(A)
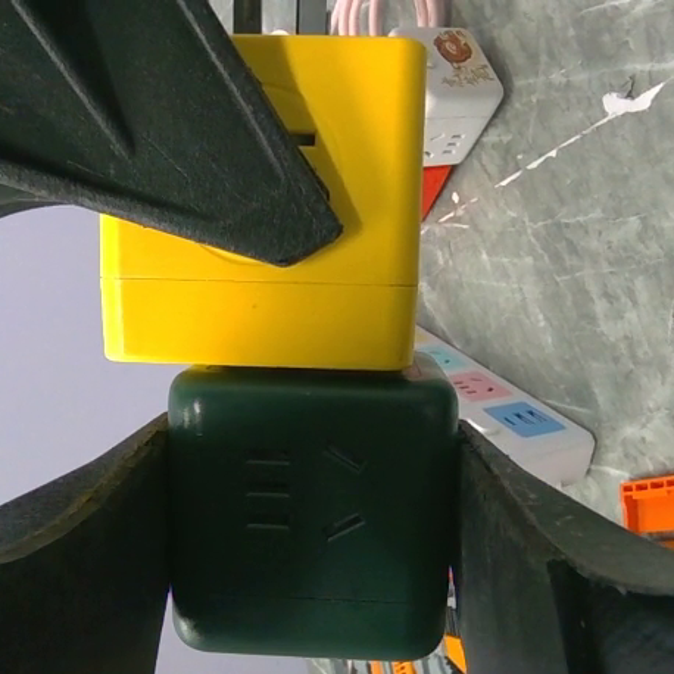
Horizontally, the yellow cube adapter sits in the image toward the left.
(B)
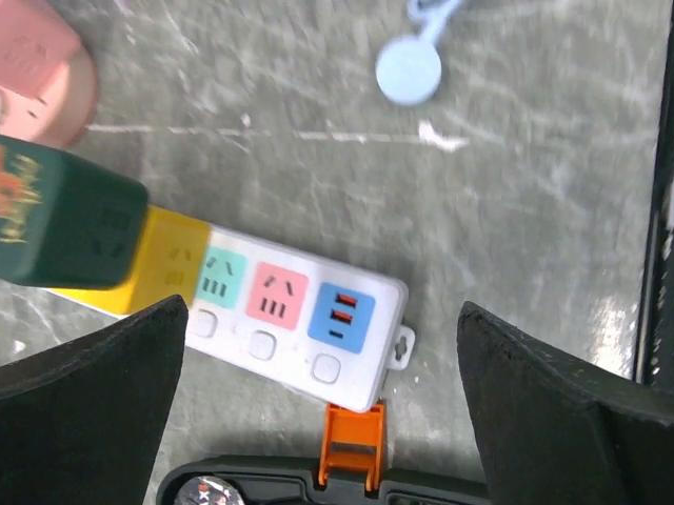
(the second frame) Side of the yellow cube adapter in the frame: left.
